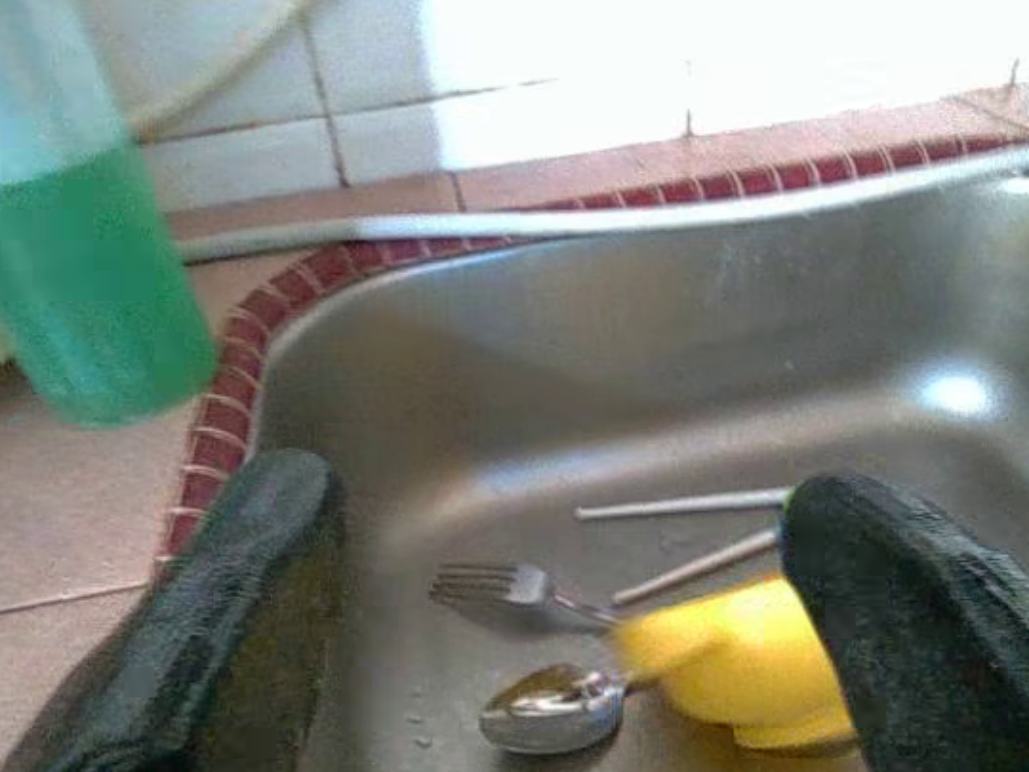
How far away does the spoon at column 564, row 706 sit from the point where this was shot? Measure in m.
The depth of the spoon at column 564, row 706 is 0.316 m.
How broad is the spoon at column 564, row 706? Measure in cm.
The width across the spoon at column 564, row 706 works out to 3.7 cm.
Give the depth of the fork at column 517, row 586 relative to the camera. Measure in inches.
The camera sees the fork at column 517, row 586 at a depth of 14.8 in.
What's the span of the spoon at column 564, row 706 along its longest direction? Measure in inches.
In the real world, the longest dimension of the spoon at column 564, row 706 is about 2.3 in.
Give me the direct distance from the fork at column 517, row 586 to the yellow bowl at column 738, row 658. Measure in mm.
The straight-line distance between the fork at column 517, row 586 and the yellow bowl at column 738, row 658 is 127 mm.
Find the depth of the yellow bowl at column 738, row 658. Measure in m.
Along the camera's viewing axis, the yellow bowl at column 738, row 658 is 0.279 m out.
